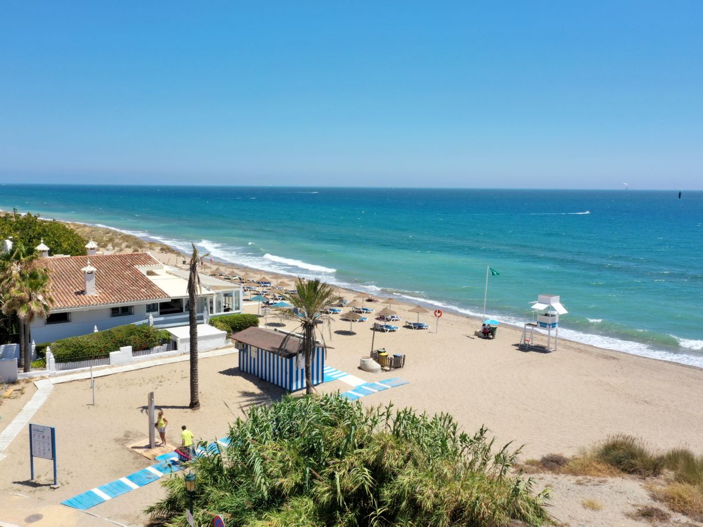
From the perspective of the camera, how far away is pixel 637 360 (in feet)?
93.8

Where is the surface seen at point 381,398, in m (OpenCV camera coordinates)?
(1.10, 5.03, 19.71)

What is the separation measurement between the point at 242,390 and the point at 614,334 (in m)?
25.8

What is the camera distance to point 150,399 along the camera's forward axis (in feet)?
47.8

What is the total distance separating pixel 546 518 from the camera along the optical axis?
30.5 feet

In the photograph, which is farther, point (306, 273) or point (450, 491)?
point (306, 273)

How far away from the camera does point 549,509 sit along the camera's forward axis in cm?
1161

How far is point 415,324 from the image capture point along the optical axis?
33.4m

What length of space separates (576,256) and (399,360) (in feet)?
165

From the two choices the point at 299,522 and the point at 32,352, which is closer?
the point at 299,522

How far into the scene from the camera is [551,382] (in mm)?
23872

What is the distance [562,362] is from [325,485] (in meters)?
21.9

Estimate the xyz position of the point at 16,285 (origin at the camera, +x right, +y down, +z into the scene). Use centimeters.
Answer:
(-1206, 79, 1894)

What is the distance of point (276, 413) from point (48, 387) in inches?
485

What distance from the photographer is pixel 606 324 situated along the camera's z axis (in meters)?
36.5

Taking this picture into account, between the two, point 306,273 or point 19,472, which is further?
point 306,273

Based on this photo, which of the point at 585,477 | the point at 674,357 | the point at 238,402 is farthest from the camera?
the point at 674,357

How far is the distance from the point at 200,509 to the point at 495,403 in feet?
45.6

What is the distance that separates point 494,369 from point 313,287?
11.8 meters

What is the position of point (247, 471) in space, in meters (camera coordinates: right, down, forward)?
(-1.84, 3.69, 9.35)

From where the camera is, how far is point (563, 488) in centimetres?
1271

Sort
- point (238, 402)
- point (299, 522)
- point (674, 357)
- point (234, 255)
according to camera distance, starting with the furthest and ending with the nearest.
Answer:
point (234, 255) → point (674, 357) → point (238, 402) → point (299, 522)

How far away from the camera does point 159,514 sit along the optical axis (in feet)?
34.4
